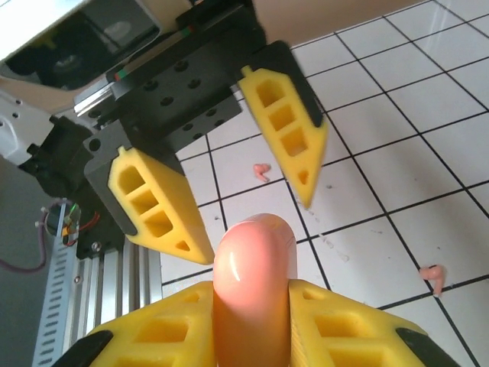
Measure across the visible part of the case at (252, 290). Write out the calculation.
True size ≈ 2.0 cm
Edge pixels: (214, 290), (288, 290)
Size in pixels = 288 - 214 = 74 px
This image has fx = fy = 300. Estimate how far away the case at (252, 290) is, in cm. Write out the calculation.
Distance from the camera = focal length × true size / size in pixels = 300 × 2.0 / 74 = 8.1 cm
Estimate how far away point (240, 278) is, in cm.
7.8
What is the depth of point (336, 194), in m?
0.404
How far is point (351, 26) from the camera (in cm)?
60.7
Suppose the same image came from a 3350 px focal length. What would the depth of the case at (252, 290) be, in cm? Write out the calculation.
Distance from the camera = focal length × true size / size in pixels = 3350 × 2.0 / 74 = 90.5 cm
